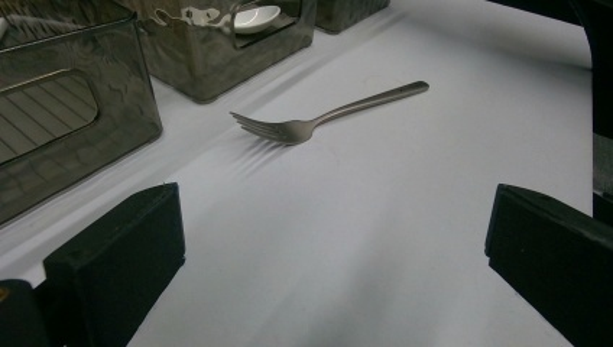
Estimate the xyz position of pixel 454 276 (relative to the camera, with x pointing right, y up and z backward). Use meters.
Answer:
(0.078, -0.054, -0.165)

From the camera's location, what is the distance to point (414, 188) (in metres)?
0.20

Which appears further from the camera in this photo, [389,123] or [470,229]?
[389,123]

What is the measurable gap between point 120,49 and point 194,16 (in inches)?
2.10

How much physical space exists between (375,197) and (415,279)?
5.4 cm

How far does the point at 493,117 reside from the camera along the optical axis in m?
0.27

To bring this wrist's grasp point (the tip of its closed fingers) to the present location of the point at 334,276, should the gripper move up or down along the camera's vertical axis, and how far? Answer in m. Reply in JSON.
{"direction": "down", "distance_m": 0.044}

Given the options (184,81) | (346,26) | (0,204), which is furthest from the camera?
(346,26)

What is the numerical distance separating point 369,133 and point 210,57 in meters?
0.12

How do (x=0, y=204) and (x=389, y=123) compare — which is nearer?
(x=0, y=204)

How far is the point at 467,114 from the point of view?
0.873ft

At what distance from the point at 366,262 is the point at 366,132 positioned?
106 millimetres

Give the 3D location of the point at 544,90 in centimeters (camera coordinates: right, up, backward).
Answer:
(23.7, 8.3, -31.0)

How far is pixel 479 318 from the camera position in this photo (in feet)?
0.50

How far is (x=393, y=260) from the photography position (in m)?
0.17

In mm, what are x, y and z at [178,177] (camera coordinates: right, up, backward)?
(-77, -2, -188)

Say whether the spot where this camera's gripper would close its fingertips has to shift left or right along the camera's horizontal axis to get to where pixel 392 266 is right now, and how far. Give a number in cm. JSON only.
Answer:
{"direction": "right", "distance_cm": 3.6}

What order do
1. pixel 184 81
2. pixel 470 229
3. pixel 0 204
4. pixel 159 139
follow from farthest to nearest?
pixel 184 81, pixel 159 139, pixel 470 229, pixel 0 204

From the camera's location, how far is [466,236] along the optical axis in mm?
183

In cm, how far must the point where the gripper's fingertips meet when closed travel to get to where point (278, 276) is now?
6.4

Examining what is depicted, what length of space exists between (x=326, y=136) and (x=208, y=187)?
3.54 inches

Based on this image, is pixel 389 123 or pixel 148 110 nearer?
pixel 148 110

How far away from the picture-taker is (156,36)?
216mm

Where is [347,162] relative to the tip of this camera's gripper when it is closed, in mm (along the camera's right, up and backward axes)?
(18, 15, -99)

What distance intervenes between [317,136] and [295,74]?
83 millimetres

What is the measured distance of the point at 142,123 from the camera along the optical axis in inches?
7.53

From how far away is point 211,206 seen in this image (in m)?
0.18
